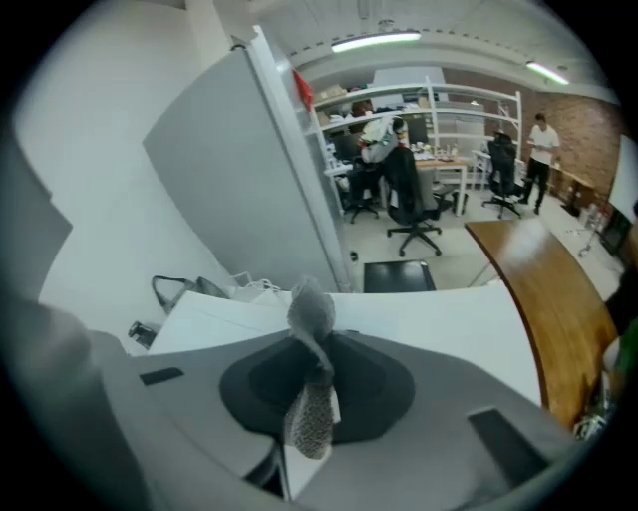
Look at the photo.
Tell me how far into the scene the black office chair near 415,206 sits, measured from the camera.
~1.133 metres
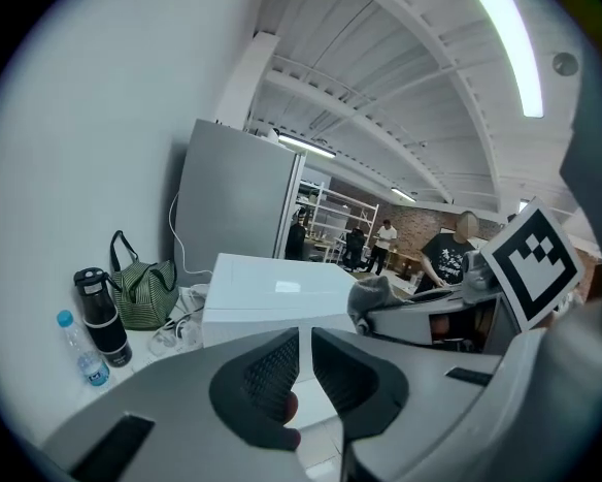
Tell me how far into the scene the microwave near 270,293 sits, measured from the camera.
~0.312 metres
